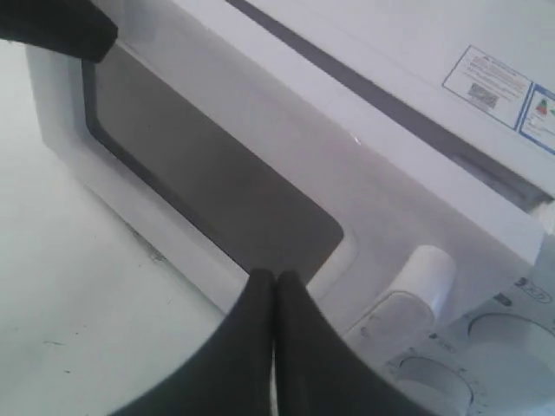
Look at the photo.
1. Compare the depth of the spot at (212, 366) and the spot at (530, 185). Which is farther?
The spot at (530, 185).
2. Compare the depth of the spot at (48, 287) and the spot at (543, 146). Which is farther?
The spot at (48, 287).
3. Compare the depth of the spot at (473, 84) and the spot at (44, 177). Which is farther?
The spot at (44, 177).
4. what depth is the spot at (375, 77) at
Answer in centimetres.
About 21.1 cm.
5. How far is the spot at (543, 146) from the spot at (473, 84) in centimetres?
About 4.8 cm.
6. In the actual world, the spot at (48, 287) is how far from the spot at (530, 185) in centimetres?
About 35.7 cm.
